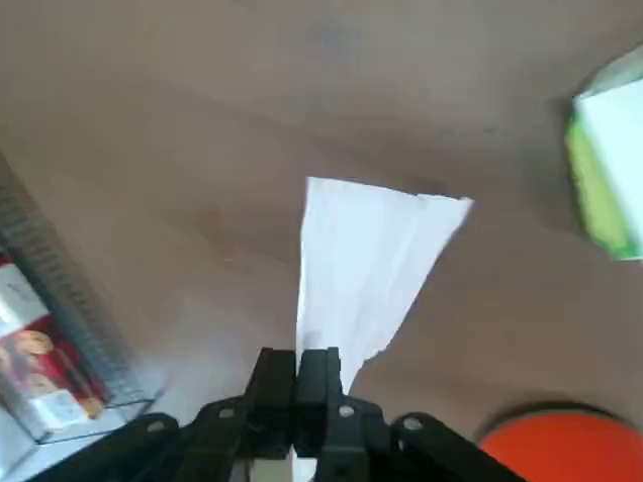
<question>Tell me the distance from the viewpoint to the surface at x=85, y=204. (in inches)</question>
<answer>roughly 17.3 inches</answer>
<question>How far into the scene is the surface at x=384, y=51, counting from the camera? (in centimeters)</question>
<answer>roughly 31.4 centimeters</answer>
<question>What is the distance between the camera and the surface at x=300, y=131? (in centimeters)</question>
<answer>roughly 35.3 centimeters</answer>
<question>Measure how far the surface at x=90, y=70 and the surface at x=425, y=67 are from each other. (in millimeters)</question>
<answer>roughly 313 millimeters</answer>
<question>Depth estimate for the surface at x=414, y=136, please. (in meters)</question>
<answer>roughly 0.333 meters</answer>
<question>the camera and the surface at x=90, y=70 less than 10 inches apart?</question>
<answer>no</answer>
